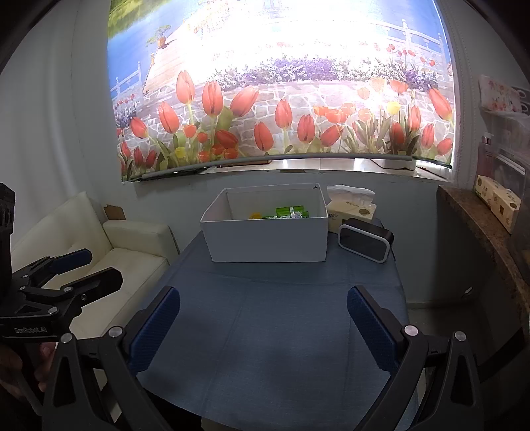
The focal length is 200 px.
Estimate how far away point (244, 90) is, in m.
0.55
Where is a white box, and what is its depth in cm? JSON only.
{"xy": [234, 238], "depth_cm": 45.6}
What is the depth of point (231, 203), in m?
0.64
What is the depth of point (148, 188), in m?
0.92
